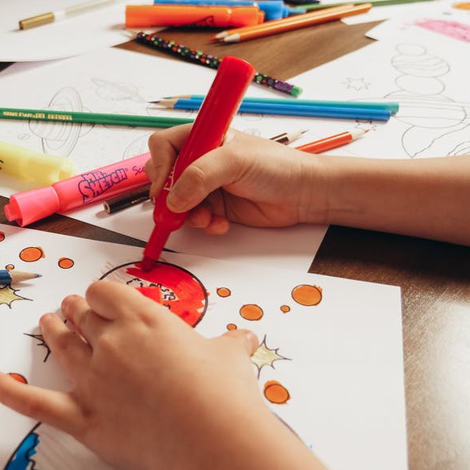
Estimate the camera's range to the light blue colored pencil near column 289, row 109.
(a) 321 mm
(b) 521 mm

(b) 521 mm

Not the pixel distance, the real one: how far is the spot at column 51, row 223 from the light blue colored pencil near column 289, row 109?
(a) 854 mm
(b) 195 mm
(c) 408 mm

(b) 195 mm

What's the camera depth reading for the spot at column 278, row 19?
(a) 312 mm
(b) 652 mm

(b) 652 mm

